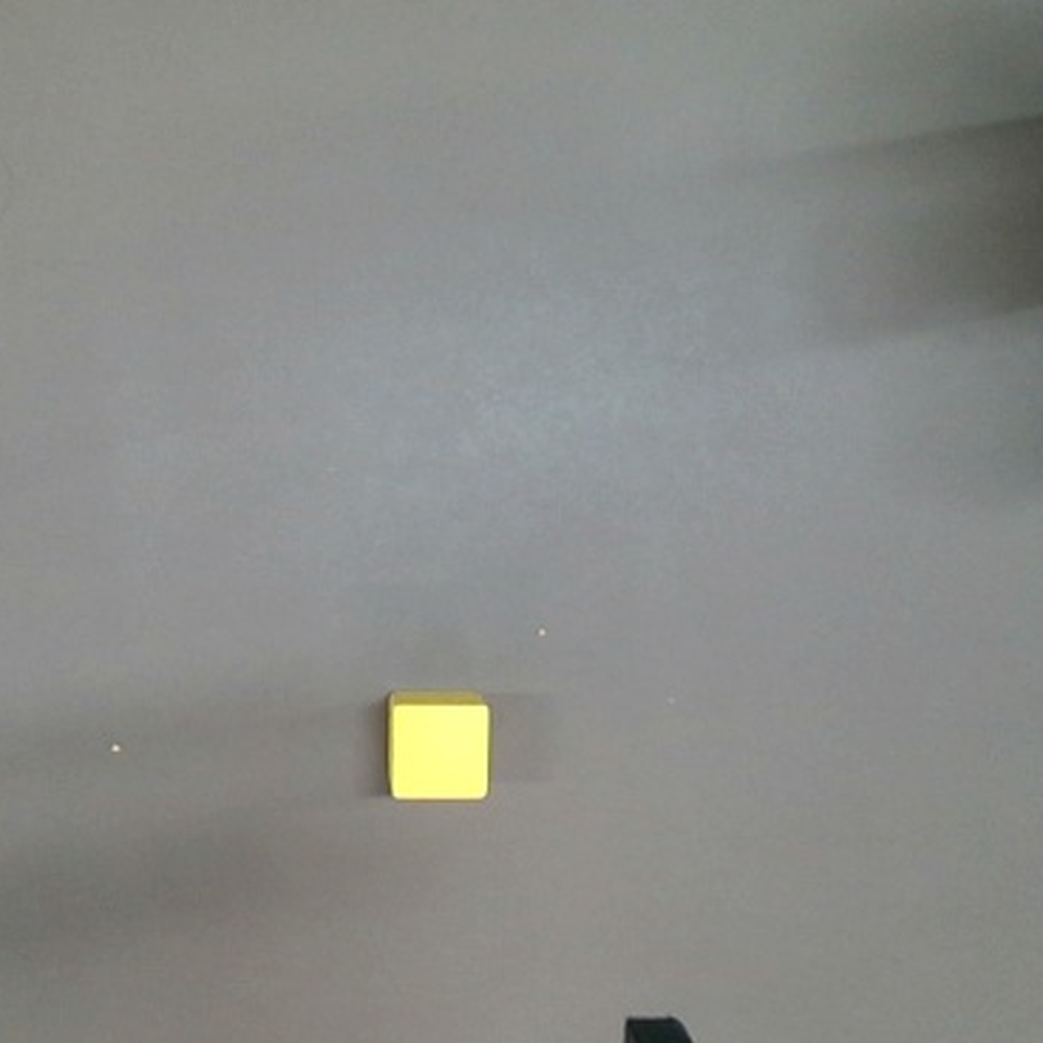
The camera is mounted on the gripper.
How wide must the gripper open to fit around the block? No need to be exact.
5 cm

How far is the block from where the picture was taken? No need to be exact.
58 cm

